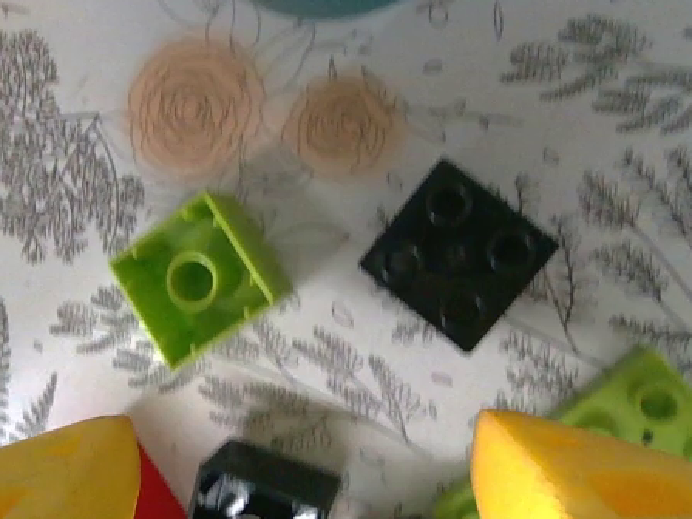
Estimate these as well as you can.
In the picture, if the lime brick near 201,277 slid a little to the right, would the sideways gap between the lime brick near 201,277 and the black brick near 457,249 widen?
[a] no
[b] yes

[a] no

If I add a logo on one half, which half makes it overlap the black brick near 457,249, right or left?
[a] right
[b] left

[a] right

